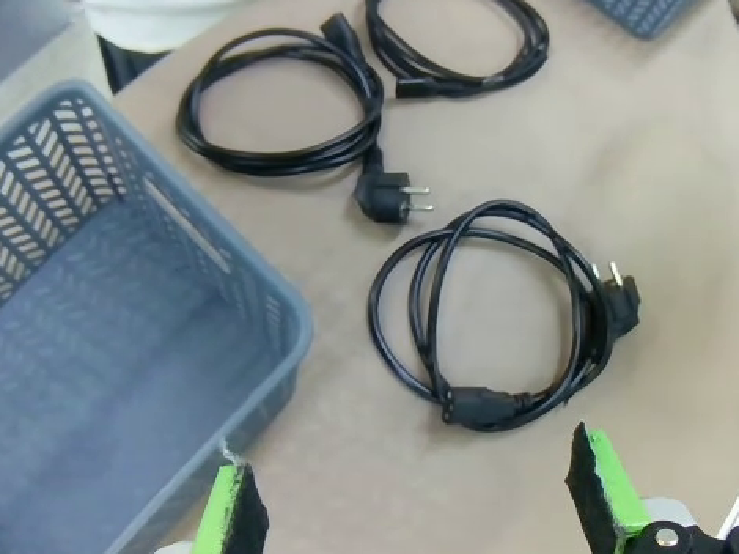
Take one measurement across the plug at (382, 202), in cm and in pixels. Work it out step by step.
Real size: about 4.2 cm
Edge pixels: (369, 218), (406, 173)
Apparent size = sqrt((406 - 369)^2 + (218 - 173)^2) = 58 px
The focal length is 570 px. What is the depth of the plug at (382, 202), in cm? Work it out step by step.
Depth = focal length * real size / apparent size = 570 * 4.2 / 58 = 41.3 cm
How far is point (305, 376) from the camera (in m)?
0.37
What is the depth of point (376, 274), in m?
0.40
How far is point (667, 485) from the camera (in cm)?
38.9
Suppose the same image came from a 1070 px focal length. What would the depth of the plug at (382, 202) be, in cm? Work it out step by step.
Depth = focal length * real size / apparent size = 1070 * 4.2 / 58 = 77.5 cm
